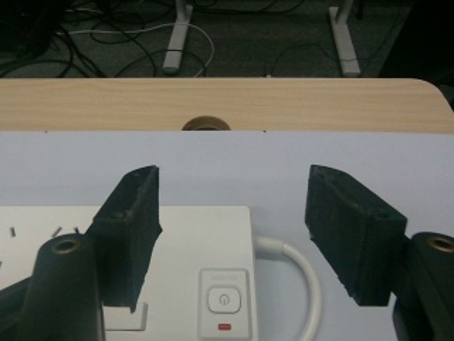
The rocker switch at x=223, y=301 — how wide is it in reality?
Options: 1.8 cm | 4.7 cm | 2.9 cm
1.8 cm
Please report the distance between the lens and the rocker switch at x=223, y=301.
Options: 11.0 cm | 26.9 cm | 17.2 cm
17.2 cm
